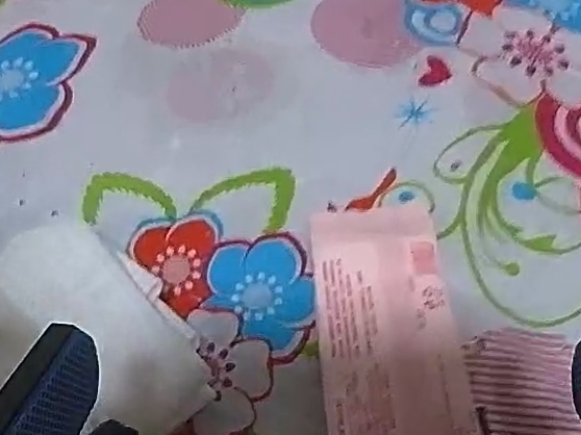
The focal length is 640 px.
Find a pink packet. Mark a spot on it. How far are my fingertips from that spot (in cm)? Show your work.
Where the fingertips would meet: at (338, 335), depth ≈ 12.9 cm
Pink packet: at (393, 363), depth ≈ 16.7 cm
Ahead = object depth − fingertip depth = 16.7 − 12.9 = 3.8 cm
Right of the fingertips ≈ 1.5 cm
Down from the fingertips ≈ 1.9 cm
Distance = √(ahead² + right² + down²) = √(3.8² + 1.5² + 1.9²) = 4.5 cm
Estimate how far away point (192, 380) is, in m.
0.157
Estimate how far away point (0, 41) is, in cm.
29.5
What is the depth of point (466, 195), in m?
0.221
